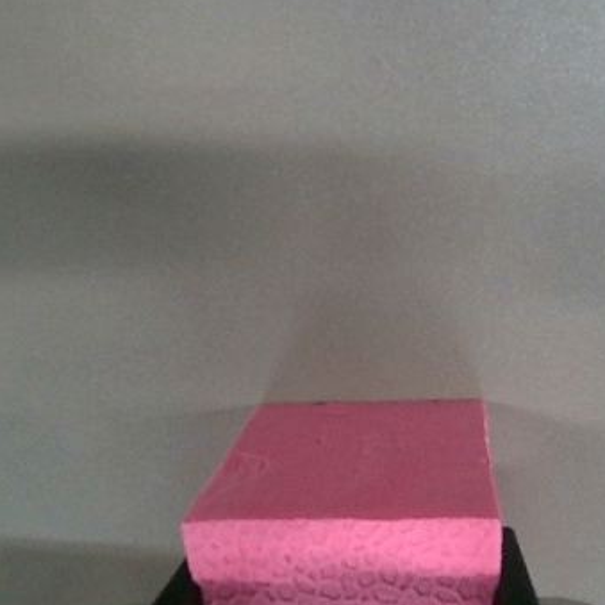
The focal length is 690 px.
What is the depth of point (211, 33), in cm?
15.1
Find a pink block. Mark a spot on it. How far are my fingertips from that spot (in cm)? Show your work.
Where the fingertips would meet: pixel (357, 559), depth ≈ 16.4 cm
Pink block: pixel (345, 529), depth ≈ 12.3 cm
Forward = object depth - fingertip depth = 12.3 - 16.4 = -4.1 cm
Right of the fingertips ≈ 0.1 cm
Down from the fingertips ≈ -2.0 cm
Straight-line distance = sqrt(forward^2 + right^2 + down^2) = sqrt((-4.1)^2 + 0.1^2 + (-2.0)^2) = 4.6 cm
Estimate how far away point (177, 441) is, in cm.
17.9
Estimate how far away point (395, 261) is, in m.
0.16
